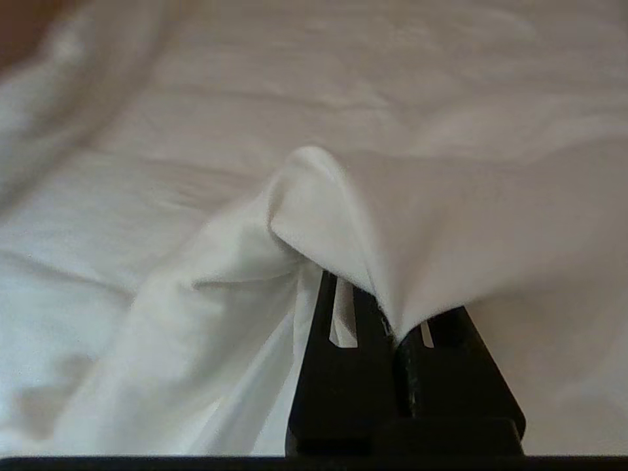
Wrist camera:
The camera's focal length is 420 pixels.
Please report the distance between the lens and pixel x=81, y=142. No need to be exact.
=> I'd say 84 centimetres.
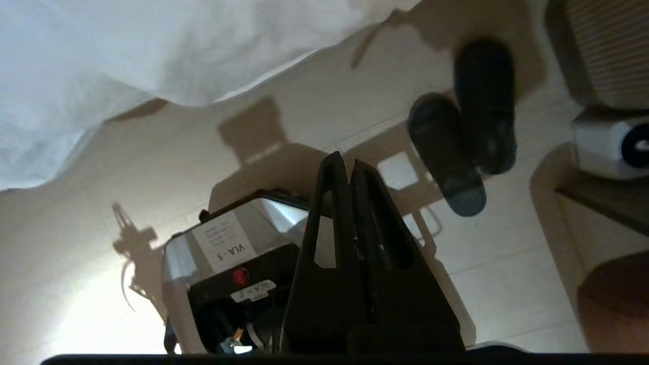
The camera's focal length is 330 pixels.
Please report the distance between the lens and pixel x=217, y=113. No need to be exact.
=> I'd say 79 centimetres.
